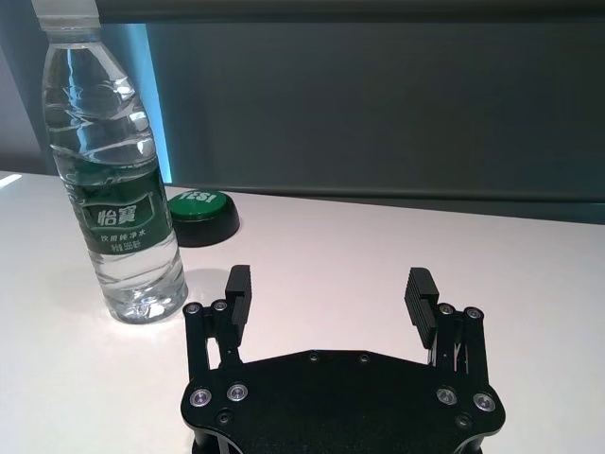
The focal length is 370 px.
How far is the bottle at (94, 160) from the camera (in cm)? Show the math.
Real size ≈ 6.2 cm
Edge pixels: (58, 171), (154, 144)
Size in pixels = √((154 - 58)² + (171 - 144)²) = 100 px
Distance = focal length · real size / size in pixels = 370 · 6.2 / 100 = 22.9 cm
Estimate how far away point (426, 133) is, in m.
0.92
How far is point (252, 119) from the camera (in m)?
0.96
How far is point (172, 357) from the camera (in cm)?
26.9
